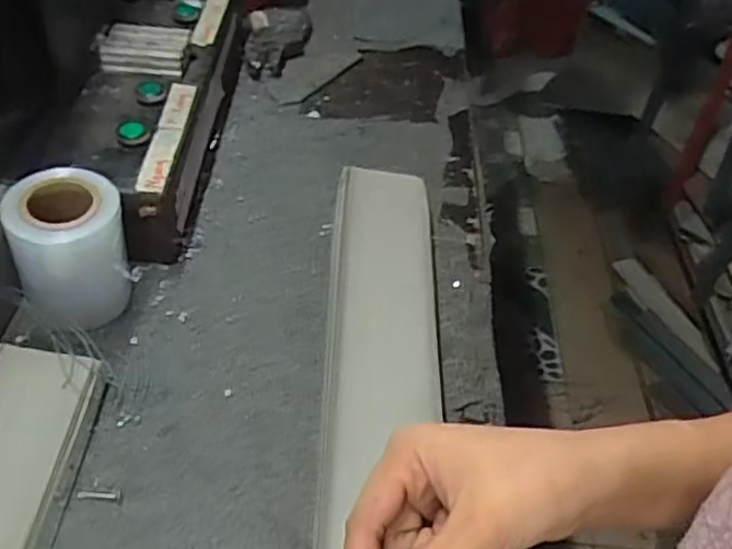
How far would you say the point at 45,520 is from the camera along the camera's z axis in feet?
1.51

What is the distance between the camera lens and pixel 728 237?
129.2cm

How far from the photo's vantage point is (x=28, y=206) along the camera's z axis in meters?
0.49

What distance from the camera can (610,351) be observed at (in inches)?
71.63

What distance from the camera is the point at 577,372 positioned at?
5.889ft

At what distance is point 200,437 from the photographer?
51.7 cm

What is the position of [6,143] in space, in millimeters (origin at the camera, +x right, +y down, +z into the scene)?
(-298, -108, 573)

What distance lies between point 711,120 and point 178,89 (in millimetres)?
1151

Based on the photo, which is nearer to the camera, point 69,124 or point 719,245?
point 69,124

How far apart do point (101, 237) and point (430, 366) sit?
0.906 ft

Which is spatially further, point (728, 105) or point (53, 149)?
point (728, 105)

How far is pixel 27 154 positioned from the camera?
58.0 centimetres

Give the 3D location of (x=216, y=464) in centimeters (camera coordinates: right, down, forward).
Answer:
(-10.7, 13.6, 50.4)

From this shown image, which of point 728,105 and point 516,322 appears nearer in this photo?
point 728,105

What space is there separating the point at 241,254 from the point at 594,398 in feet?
4.33

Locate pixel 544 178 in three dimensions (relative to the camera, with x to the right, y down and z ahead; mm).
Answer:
(575, -310, 2339)

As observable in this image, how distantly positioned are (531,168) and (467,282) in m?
1.79

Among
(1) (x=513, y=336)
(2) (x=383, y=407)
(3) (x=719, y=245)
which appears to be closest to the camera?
(2) (x=383, y=407)

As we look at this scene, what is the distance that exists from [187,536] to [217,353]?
150 millimetres

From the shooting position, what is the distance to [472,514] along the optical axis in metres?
0.29

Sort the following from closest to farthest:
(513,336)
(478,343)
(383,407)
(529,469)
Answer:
(529,469)
(383,407)
(478,343)
(513,336)

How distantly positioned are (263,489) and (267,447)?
3.2 cm

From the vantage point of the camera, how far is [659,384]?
58.41 inches
